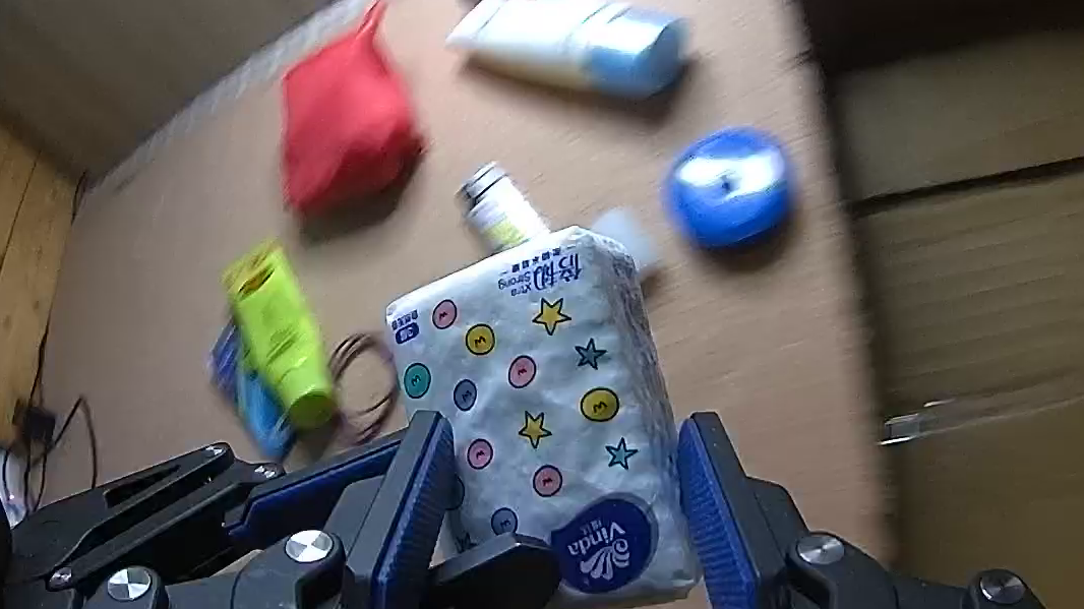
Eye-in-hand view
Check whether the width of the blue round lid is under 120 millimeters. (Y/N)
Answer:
Y.
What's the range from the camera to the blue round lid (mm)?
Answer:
231
